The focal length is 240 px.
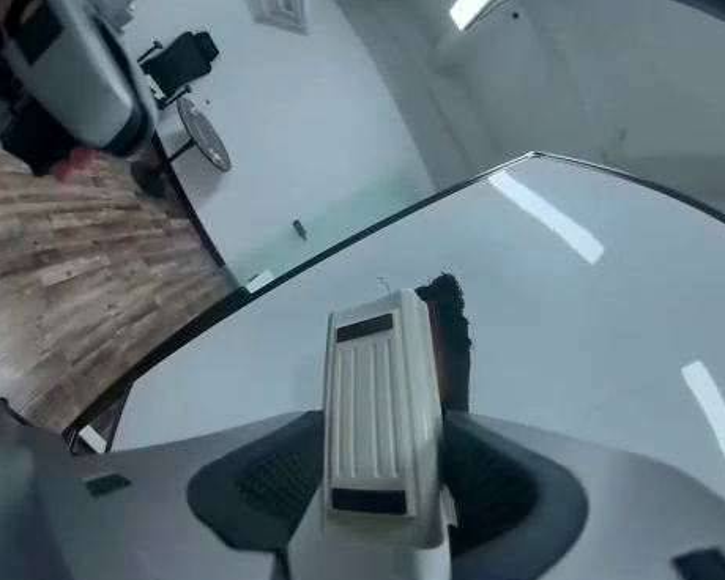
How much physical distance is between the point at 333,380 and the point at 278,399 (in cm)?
11.9

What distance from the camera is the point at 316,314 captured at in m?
0.257

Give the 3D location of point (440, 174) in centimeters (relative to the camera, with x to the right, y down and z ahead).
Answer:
(85.2, -130.4, 244.5)

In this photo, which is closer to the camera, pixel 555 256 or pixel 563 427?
pixel 563 427

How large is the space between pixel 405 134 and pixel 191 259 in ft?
8.040

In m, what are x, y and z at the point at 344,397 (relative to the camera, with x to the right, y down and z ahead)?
(-0.008, 0.047, 0.098)

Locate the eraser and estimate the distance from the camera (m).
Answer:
(380,410), 0.090 m

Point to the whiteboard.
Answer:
(629, 325)

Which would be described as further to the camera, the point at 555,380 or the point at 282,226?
the point at 282,226

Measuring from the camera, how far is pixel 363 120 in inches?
85.11

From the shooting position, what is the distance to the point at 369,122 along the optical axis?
7.132 ft

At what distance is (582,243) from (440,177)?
2.673 meters

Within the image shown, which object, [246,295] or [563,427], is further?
[246,295]

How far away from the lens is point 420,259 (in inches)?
10.02

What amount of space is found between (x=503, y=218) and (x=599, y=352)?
7.43 inches

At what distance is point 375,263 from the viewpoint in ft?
0.929

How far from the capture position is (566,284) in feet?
0.498

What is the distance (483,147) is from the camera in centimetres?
239.6

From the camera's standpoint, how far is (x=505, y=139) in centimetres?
211.3
